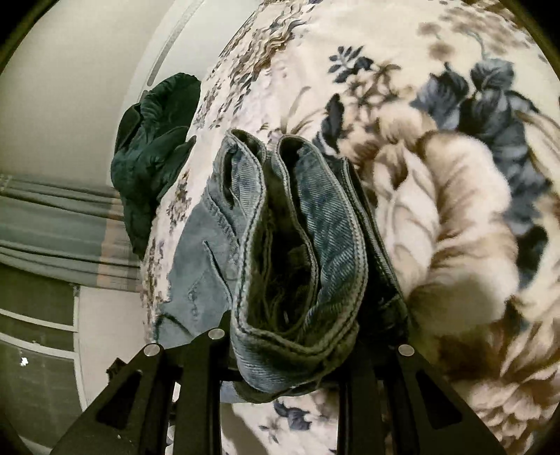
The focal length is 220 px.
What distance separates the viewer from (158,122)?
2.955ft

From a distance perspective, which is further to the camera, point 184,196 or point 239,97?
point 184,196

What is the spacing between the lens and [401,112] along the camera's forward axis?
0.407ft

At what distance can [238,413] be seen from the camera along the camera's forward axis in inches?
9.31

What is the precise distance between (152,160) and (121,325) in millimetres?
1227

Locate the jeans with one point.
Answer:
(308, 252)

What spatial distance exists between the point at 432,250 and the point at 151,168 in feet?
3.130

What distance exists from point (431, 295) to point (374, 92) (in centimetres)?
16.7

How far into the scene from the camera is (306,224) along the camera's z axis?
103 millimetres

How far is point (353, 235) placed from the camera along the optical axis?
0.276ft

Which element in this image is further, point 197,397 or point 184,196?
point 184,196

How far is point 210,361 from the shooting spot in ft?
0.209

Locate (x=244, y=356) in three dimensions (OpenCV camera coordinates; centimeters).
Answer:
(-1.1, 3.8, 6.1)

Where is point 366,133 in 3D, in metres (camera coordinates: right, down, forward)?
(0.073, -0.084, 0.149)

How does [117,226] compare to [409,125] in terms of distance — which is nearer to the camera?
[409,125]

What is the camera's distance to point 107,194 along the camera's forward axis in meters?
1.528

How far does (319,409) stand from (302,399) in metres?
0.024

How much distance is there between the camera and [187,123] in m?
0.848
